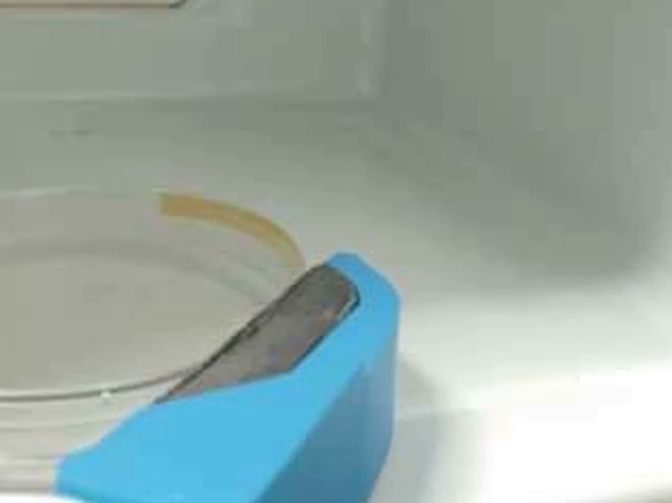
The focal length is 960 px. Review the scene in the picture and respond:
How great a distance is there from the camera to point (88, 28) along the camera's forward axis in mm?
337

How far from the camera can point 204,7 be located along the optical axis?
348 mm

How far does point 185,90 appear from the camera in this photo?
1.163 feet

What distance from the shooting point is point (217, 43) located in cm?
35.3
